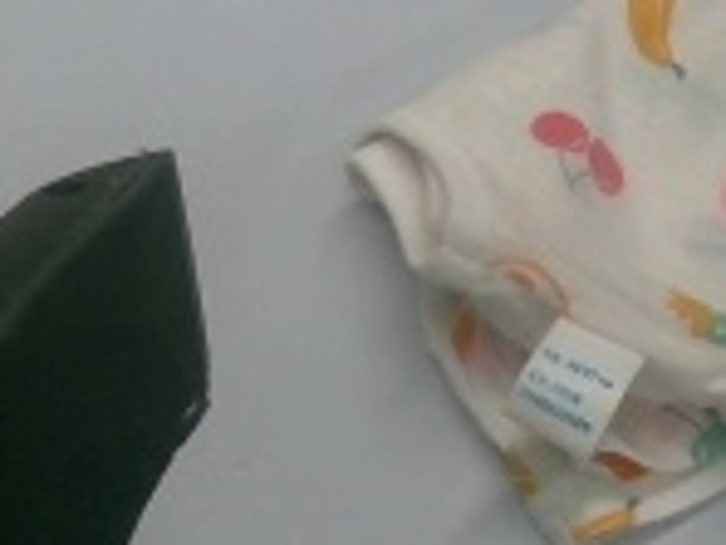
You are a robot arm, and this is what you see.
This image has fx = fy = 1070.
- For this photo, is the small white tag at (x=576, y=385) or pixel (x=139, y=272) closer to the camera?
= pixel (x=139, y=272)
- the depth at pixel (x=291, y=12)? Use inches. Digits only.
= 12.5
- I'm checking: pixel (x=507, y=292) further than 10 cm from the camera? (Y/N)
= Y
